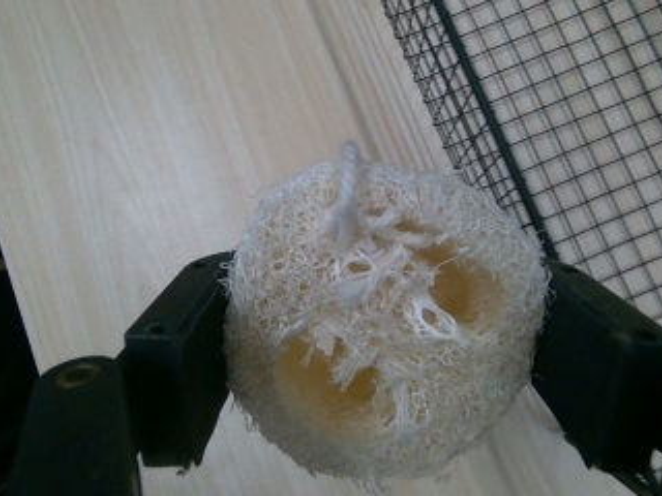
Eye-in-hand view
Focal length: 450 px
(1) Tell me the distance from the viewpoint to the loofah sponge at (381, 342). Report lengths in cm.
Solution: 7.0
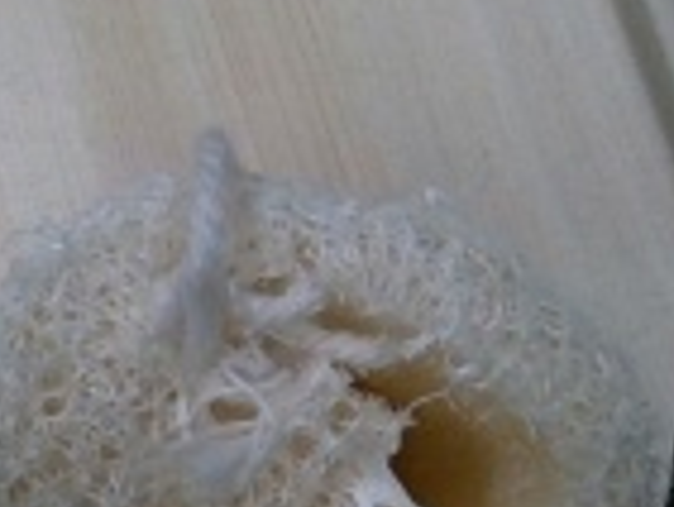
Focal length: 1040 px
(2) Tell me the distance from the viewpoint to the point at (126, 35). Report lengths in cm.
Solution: 16.9
